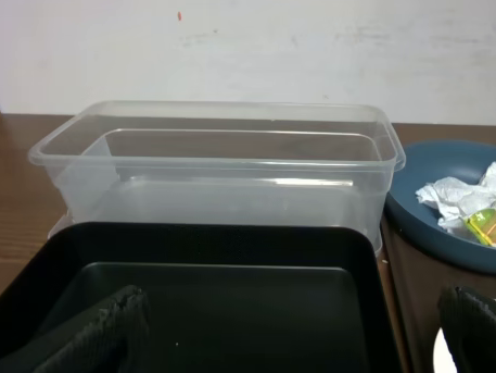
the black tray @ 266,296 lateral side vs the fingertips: left
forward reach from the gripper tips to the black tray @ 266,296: 15 centimeters
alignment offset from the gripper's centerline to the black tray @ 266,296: left by 2 centimeters; down by 15 centimeters
